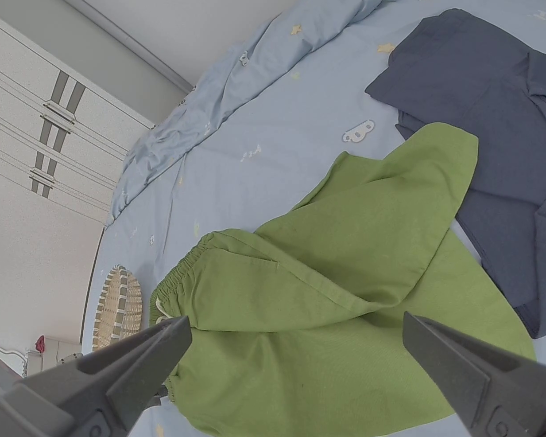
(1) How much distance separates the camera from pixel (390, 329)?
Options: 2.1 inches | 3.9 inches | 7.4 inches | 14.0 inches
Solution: 7.4 inches
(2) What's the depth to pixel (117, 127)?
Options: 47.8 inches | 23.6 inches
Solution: 47.8 inches
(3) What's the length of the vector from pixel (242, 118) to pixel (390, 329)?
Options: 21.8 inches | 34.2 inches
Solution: 21.8 inches
